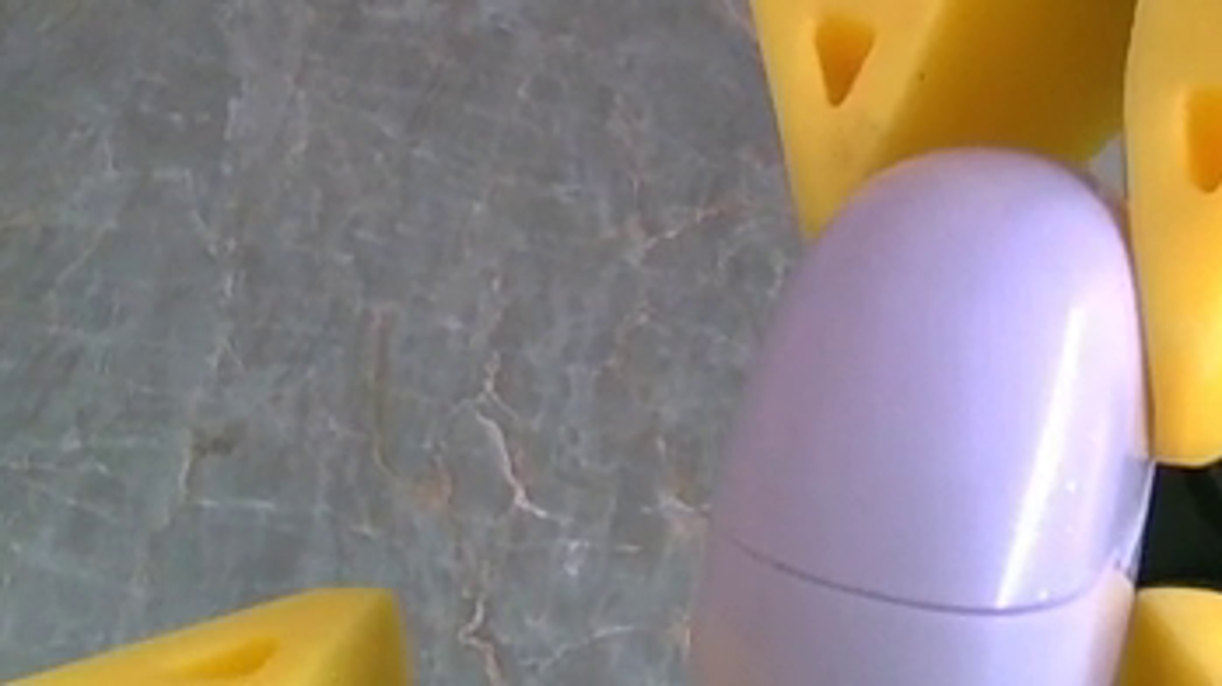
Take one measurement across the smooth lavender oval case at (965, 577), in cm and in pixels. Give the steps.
Physical size ≈ 2.4 cm
Opposite edges: (711, 527), (1127, 610)
Size in pixels = √((1127 − 711)² + (610 − 527)²) = 424 px
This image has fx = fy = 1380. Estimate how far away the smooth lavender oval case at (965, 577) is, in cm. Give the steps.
Distance from the camera = focal length × physical size / size in pixels = 1380 × 2.4 / 424 = 7.8 cm
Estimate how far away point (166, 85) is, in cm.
48.5
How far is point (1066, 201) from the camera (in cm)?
8.0
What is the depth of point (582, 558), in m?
0.42
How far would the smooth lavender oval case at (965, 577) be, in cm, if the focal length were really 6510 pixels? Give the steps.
Distance from the camera = focal length × physical size / size in pixels = 6510 × 2.4 / 424 = 36.8 cm
